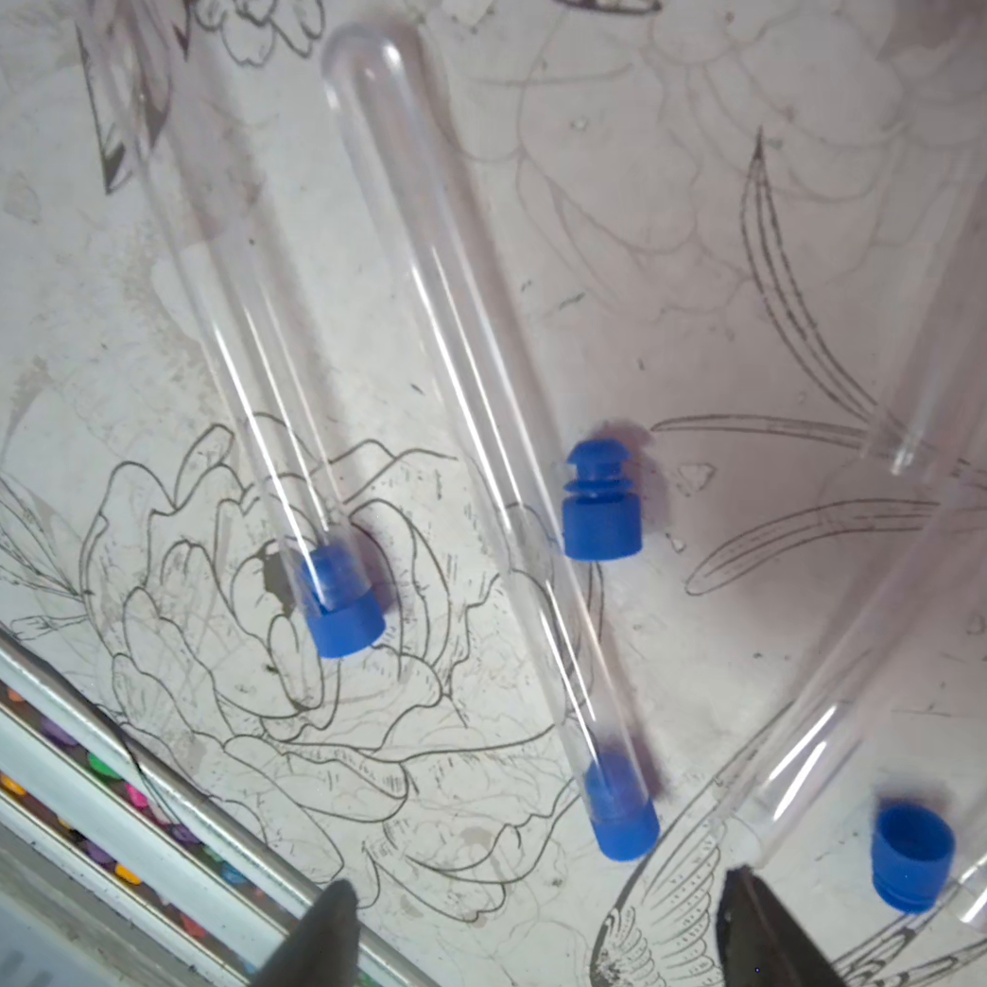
Which way must you shift to be aligned with the bright blue stopper at (343,615): left or right?
My answer: left.
what's the forward distance to the bright blue stopper at (343,615) from the fingertips along the gripper's pointing direction
(Unit: mm)
53 millimetres from the fingertips.
On the wrist camera, does the arm need to shift up or down to be pointed dead at the bright blue stopper at (343,615)?
Up, in the camera frame.
